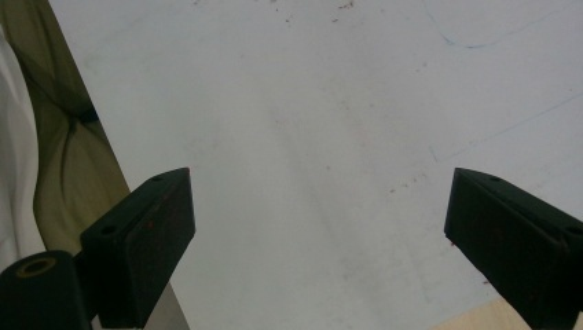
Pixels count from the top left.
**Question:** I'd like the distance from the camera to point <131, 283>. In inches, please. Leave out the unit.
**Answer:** 2.5

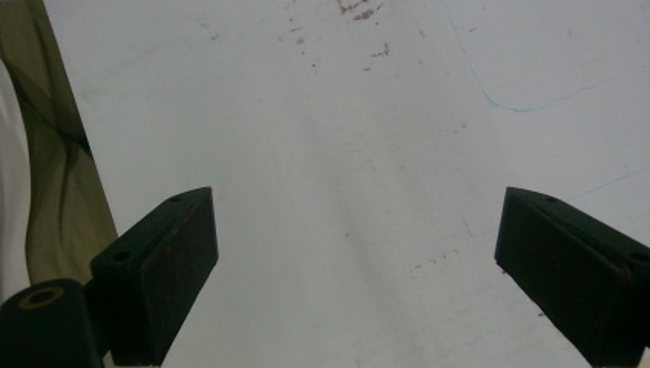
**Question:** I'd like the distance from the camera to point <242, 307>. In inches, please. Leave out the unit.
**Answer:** 9.7

